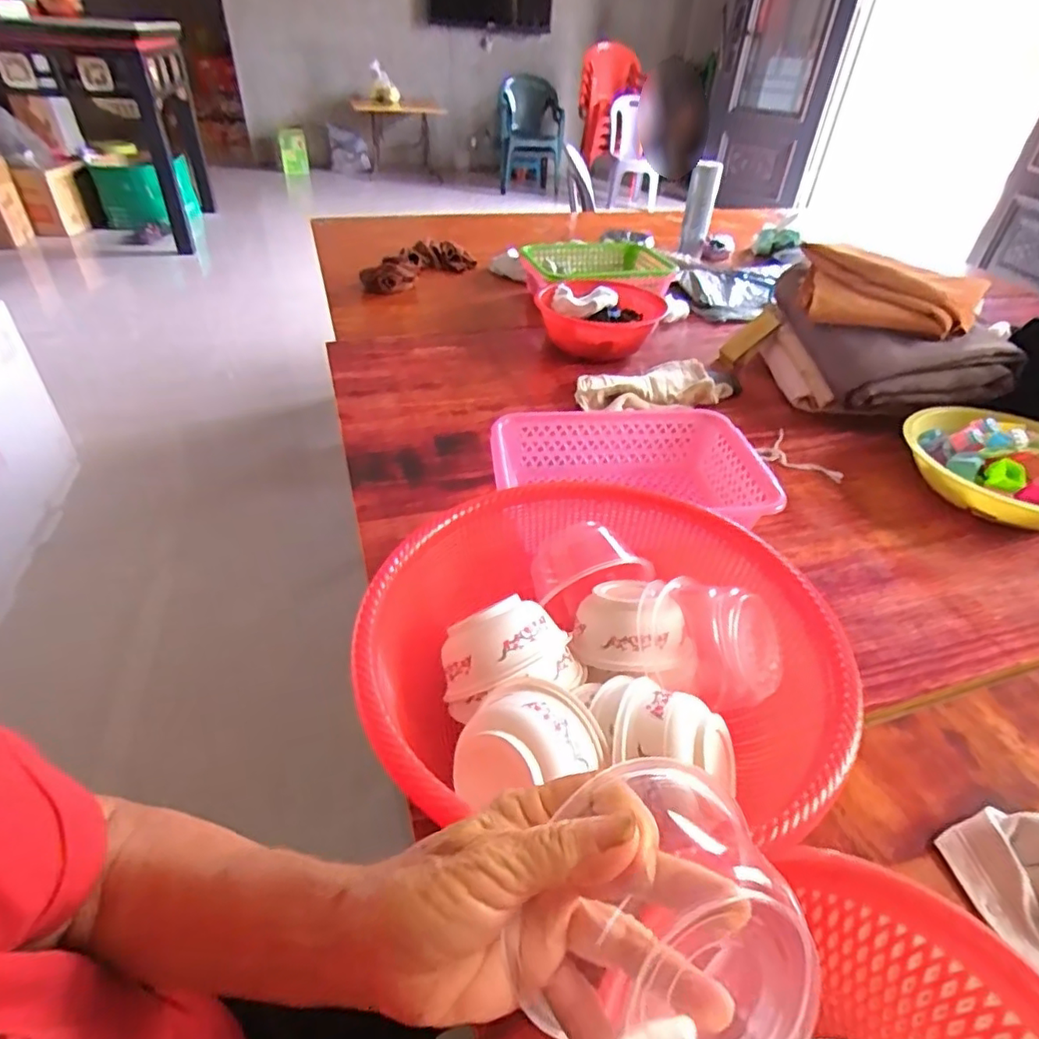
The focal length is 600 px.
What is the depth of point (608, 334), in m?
1.066
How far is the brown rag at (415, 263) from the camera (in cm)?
136.7
